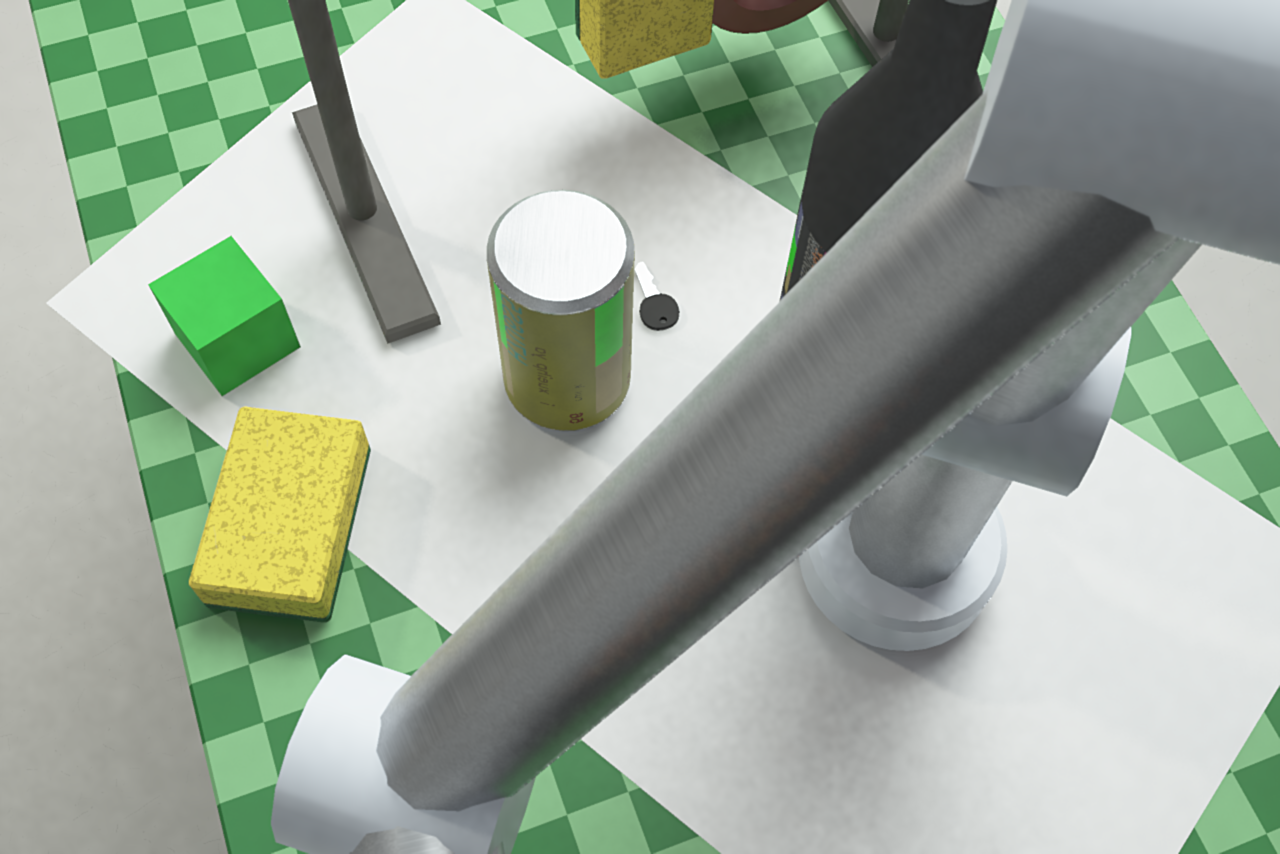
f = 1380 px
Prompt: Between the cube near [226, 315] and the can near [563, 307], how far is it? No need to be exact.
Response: about 19 cm

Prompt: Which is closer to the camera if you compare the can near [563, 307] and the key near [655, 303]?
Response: the can

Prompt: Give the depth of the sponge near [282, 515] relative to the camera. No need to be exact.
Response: about 65 cm

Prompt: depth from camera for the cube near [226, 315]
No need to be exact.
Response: about 68 cm

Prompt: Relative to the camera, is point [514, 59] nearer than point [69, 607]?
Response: yes

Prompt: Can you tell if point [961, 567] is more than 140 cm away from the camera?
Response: no

